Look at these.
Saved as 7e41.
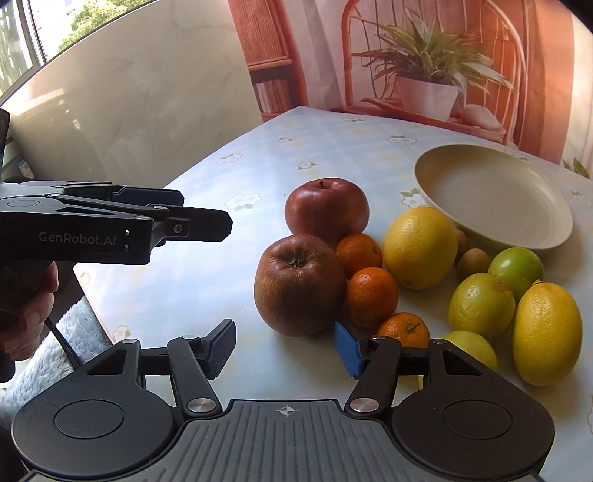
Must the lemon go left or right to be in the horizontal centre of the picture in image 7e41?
left

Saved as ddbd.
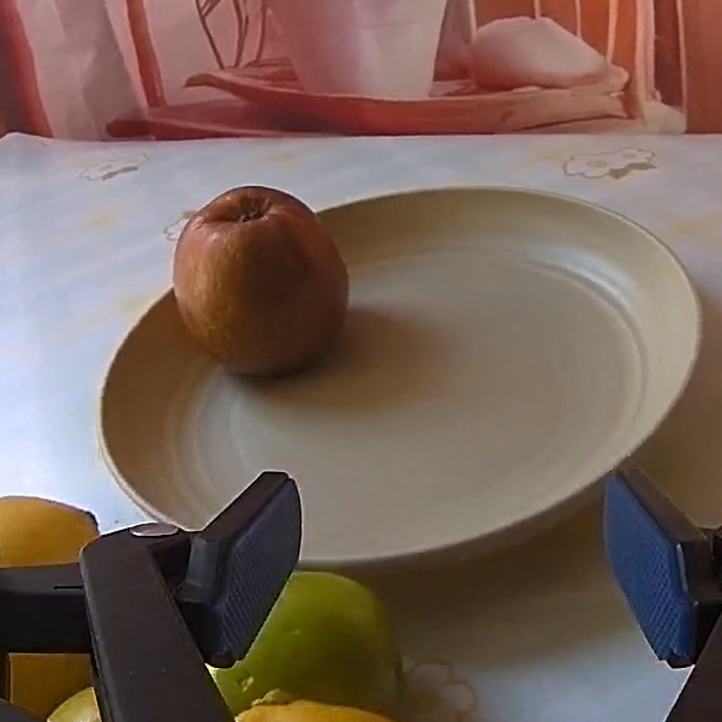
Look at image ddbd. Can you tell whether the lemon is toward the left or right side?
left

